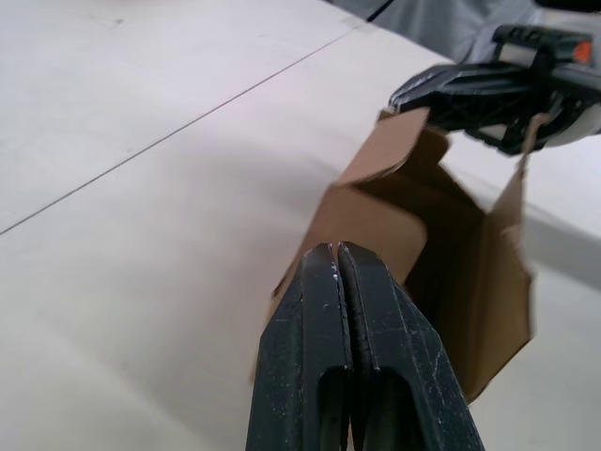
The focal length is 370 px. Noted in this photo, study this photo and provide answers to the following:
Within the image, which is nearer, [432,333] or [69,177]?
[432,333]

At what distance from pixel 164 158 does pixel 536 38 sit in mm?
233

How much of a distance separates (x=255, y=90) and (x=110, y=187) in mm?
185

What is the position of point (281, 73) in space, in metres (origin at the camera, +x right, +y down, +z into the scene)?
(-0.022, -0.163, 0.404)

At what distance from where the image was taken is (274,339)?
6.4 centimetres

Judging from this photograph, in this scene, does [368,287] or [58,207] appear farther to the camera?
[58,207]

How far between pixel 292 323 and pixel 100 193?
0.208m

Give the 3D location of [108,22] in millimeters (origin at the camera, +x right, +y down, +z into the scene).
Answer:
(-205, -215, 392)

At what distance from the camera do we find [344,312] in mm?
66

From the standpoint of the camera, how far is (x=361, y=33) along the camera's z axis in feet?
1.930

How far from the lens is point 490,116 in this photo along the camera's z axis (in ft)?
0.575

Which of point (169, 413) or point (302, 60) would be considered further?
point (302, 60)

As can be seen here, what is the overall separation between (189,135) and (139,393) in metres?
0.199

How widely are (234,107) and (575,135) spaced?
0.839 ft

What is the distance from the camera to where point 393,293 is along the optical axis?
6.8cm

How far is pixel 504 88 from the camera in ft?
0.555

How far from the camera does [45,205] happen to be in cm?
21.4

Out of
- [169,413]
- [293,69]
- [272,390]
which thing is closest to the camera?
[272,390]

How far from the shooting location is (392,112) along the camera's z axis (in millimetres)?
165

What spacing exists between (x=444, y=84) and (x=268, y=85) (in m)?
0.250

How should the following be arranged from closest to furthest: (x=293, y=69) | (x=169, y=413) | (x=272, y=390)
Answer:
(x=272, y=390)
(x=169, y=413)
(x=293, y=69)

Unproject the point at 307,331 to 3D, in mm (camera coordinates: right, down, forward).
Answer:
(1, 18, 62)

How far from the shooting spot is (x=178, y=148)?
278 mm
